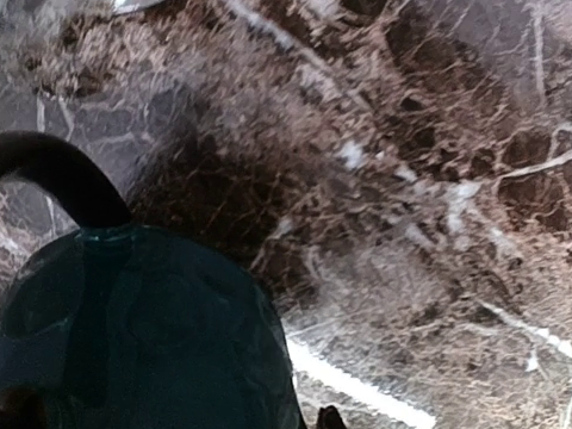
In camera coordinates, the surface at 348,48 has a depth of 12.3 centimetres.
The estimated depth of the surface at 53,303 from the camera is 6.5 centimetres.
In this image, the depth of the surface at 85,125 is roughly 12.2 centimetres.
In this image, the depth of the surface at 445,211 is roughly 13.5 centimetres.
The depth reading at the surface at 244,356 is 7.1 centimetres.
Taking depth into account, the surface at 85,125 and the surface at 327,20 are 8.6 centimetres apart.
